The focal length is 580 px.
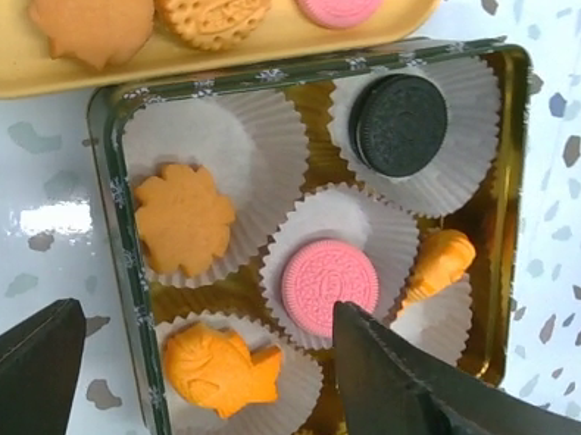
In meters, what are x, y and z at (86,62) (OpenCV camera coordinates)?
(-0.071, -0.054, 0.193)

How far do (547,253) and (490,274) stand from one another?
11.1 centimetres

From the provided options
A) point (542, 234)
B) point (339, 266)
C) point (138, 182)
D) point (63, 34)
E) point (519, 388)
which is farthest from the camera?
point (519, 388)

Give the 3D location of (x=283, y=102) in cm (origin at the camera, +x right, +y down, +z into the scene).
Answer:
(-0.3, -4.3, 21.6)

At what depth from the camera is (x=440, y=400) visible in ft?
0.28

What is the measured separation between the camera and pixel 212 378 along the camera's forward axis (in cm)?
24.7

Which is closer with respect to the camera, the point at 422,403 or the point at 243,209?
the point at 422,403

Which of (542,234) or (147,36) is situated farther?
(542,234)

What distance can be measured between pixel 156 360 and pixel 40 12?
0.12 m

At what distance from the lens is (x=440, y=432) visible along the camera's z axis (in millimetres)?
75

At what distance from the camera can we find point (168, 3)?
0.19 meters

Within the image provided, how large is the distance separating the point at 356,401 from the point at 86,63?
14.4 cm

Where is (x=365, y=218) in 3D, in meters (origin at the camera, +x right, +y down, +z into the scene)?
(0.034, 0.000, 0.269)

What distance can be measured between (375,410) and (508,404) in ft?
0.09

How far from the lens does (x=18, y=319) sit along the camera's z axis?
223 millimetres

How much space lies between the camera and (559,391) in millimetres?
418

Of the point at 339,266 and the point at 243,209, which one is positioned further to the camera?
the point at 339,266

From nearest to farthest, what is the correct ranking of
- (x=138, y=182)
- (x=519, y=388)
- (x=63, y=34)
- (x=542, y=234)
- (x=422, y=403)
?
(x=422, y=403)
(x=63, y=34)
(x=138, y=182)
(x=542, y=234)
(x=519, y=388)

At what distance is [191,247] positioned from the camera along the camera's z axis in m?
0.22

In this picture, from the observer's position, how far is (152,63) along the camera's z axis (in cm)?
21.0

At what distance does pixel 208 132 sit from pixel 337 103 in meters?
0.06

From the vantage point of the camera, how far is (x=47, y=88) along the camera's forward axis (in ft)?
0.62
